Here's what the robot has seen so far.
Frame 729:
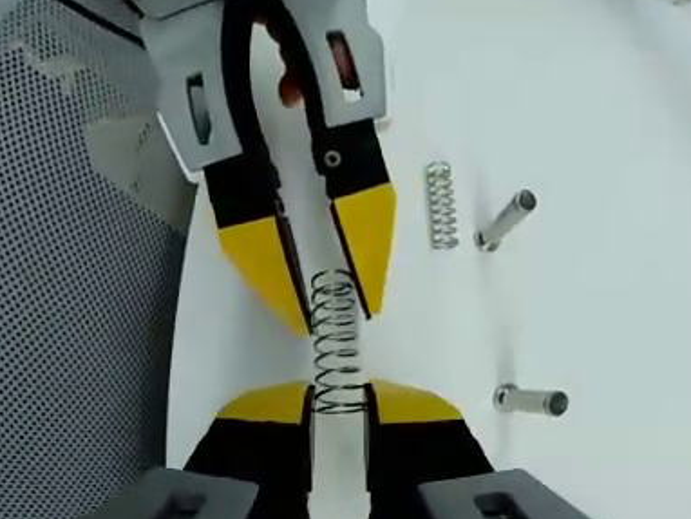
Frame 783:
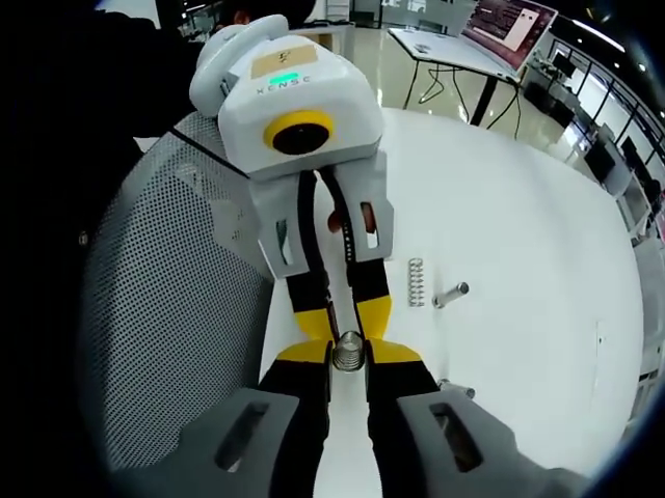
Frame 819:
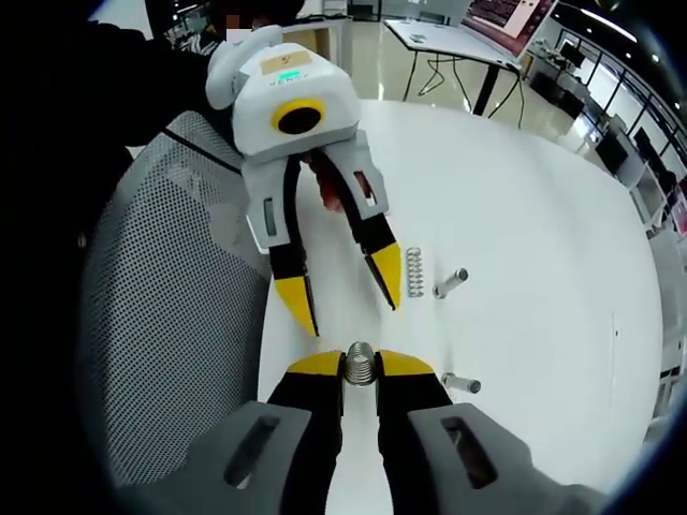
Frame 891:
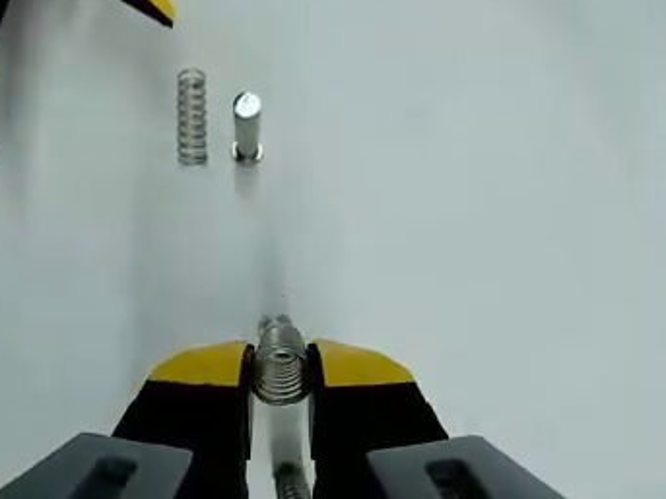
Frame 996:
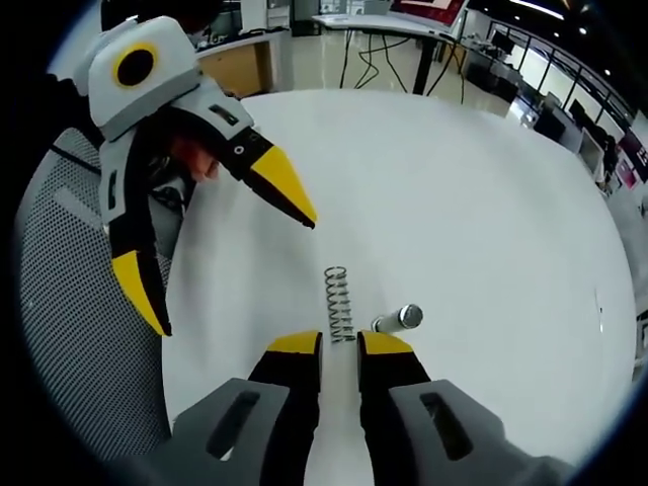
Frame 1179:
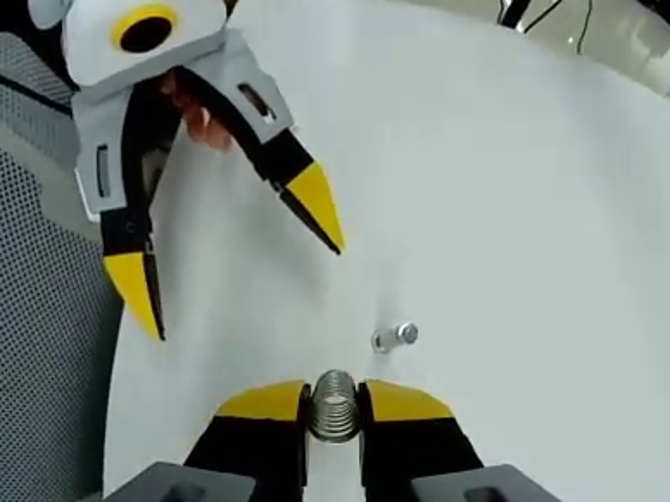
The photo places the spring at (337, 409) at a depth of 107 millimetres.
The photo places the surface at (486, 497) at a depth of 53 millimetres.
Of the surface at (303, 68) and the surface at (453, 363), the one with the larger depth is the surface at (303, 68).
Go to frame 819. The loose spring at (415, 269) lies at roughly 237 millimetres from the camera.
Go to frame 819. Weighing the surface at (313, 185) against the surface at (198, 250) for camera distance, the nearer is the surface at (198, 250).
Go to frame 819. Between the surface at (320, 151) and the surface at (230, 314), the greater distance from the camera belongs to the surface at (230, 314).
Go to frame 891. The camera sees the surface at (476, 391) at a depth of 219 millimetres.
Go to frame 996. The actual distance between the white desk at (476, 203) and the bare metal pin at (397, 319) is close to 185 millimetres.
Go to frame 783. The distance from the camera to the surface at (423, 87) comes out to 1300 millimetres.
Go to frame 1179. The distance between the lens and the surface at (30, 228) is 167 millimetres.
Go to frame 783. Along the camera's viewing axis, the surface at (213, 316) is 180 millimetres out.
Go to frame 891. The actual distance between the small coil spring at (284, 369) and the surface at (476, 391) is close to 151 millimetres.
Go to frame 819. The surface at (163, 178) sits 135 millimetres from the camera.
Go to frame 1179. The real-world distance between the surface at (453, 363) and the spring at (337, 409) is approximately 154 millimetres.
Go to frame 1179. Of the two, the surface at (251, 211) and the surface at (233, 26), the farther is the surface at (233, 26).
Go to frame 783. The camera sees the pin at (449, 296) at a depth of 185 millimetres.
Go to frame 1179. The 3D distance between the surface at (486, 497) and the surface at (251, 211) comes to 237 millimetres.
